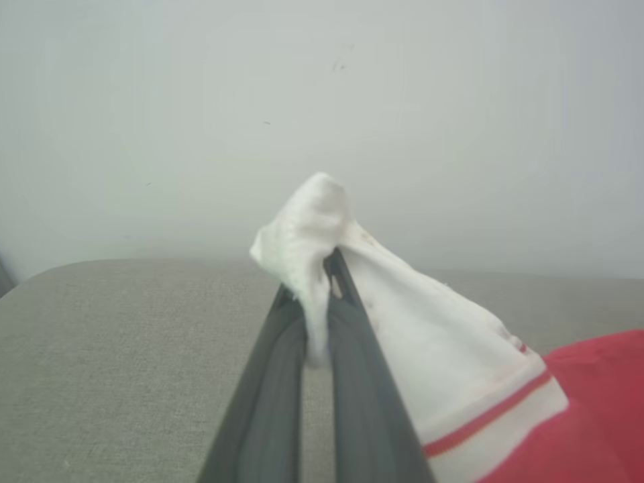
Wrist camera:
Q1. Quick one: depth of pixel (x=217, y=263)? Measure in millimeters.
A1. Maybe 479 millimeters.

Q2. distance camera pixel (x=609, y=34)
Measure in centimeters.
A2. Approximately 47.0 centimeters.

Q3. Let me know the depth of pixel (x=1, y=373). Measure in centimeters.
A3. I'd say 29.8 centimeters.

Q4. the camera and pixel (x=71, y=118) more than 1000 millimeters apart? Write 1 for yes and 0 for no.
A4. 0

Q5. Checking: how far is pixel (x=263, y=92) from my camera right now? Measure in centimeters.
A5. Maybe 51.6 centimeters.

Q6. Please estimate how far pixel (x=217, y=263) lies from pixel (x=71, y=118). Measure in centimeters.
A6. About 36.0 centimeters apart.

